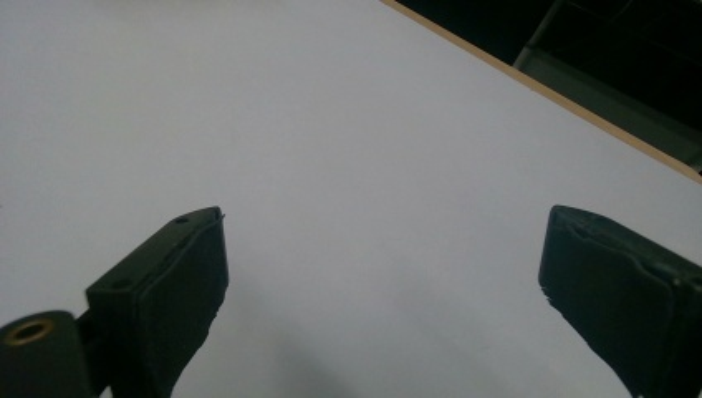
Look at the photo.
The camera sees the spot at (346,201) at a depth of 19.2 centimeters.
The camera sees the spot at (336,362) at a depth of 13.4 centimeters.
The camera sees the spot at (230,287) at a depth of 14.2 centimeters.
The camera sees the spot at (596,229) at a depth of 7.7 centimeters.
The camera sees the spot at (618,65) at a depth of 139.5 centimeters.
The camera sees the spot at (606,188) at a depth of 28.1 centimeters.
